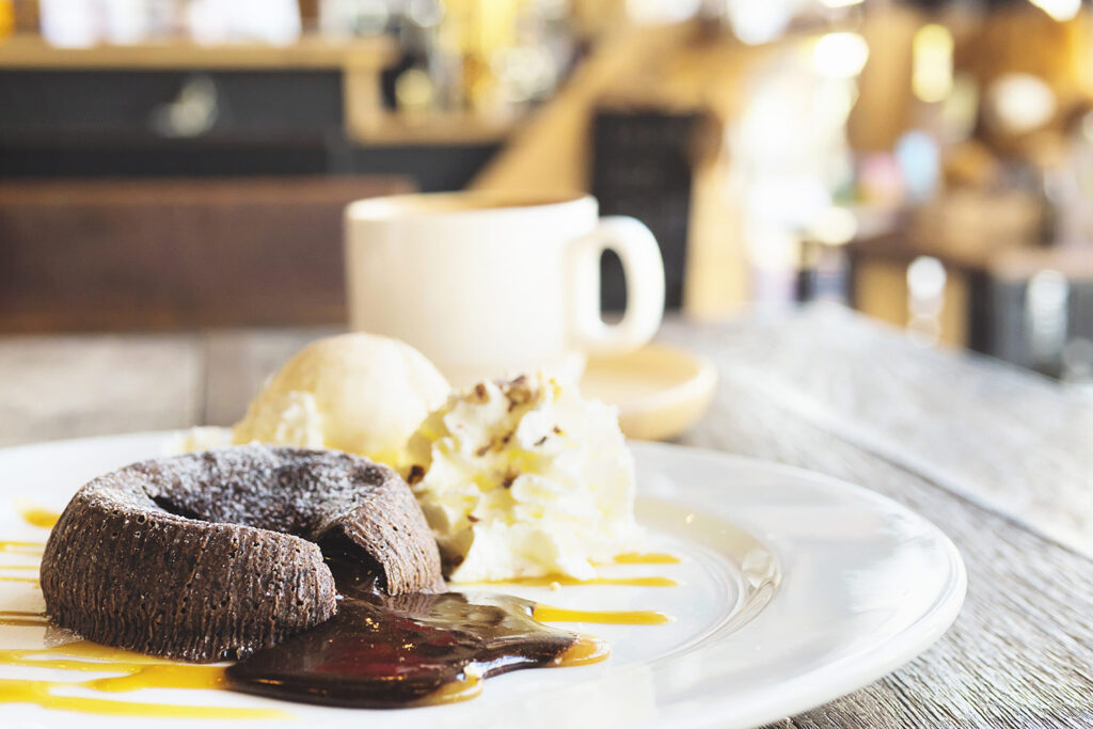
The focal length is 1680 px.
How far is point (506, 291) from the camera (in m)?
0.513
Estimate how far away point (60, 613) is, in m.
0.346
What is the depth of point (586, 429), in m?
0.401
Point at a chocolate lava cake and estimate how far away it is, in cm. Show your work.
Location: (228, 548)
Edges: (42, 577), (422, 518)
Size in the image = √((422 − 42)² + (577 − 518)²) = 385 px
Actual size ≈ 7.9 cm
Depth = focal length × actual size ÷ size in the image = 1680 × 7.9 ÷ 385 = 34.5 cm
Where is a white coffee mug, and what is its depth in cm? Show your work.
Location: (499, 280)
Edges: (346, 265), (663, 295)
Size in the image = √((663 − 346)² + (295 − 265)²) = 318 px
Actual size ≈ 9.8 cm
Depth = focal length × actual size ÷ size in the image = 1680 × 9.8 ÷ 318 = 51.8 cm
